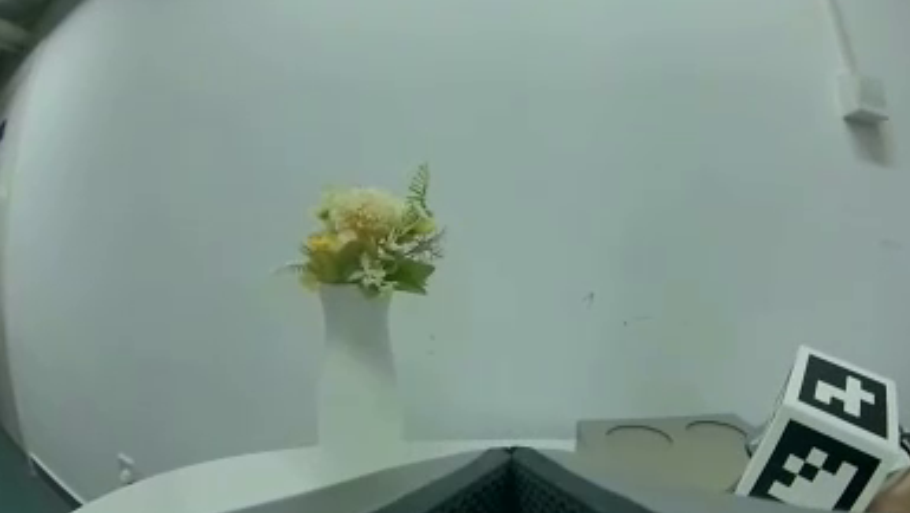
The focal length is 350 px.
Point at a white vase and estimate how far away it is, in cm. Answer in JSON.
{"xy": [360, 417], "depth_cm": 32.8}
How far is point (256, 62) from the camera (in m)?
0.596
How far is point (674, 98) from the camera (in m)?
0.506
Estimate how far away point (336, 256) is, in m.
0.309
